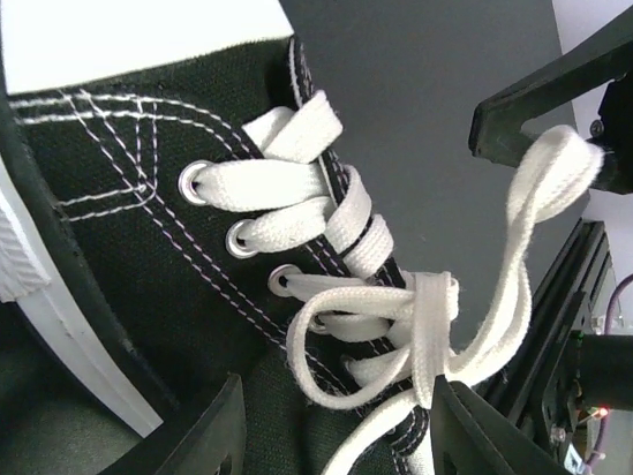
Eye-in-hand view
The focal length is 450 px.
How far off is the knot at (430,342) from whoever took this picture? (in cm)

10.4 cm

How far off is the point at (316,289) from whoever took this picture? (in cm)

11.1 cm

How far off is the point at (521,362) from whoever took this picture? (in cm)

33.4 cm

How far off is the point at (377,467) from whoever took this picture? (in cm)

13.7 cm

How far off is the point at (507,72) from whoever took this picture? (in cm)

37.4 cm

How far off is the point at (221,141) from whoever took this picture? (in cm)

9.7 cm

